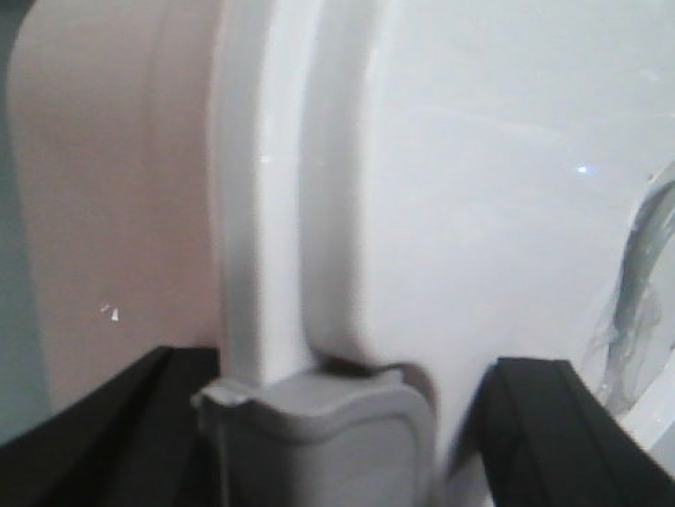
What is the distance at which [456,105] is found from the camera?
9.3 centimetres

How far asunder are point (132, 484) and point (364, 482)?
0.030m

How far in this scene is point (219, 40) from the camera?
0.289 feet

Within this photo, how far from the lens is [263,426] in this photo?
0.086m

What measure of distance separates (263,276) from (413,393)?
2.7 centimetres

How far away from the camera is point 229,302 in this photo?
9.3 centimetres

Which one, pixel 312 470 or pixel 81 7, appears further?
pixel 81 7

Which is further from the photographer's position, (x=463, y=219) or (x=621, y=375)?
(x=621, y=375)

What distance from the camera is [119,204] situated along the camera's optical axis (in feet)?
0.391

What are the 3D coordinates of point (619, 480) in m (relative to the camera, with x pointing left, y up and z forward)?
(-0.033, -0.027, 0.080)

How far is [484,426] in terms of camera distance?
11.0 centimetres

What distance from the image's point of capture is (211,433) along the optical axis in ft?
0.293

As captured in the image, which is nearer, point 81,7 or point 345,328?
point 345,328

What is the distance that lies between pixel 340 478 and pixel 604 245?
0.080m

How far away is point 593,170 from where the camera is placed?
124mm

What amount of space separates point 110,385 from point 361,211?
4.3 centimetres

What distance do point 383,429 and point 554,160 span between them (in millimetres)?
55

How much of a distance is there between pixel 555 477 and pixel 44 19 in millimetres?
136

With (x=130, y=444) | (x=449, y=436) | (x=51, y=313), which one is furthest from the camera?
(x=51, y=313)

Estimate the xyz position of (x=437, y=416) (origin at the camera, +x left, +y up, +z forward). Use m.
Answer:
(-0.016, -0.026, 0.106)

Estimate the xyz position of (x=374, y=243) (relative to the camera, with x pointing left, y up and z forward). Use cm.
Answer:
(-0.5, 0.1, 8.9)

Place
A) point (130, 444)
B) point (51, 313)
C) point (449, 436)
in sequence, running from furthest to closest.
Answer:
1. point (51, 313)
2. point (449, 436)
3. point (130, 444)

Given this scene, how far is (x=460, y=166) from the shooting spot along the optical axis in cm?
9.7
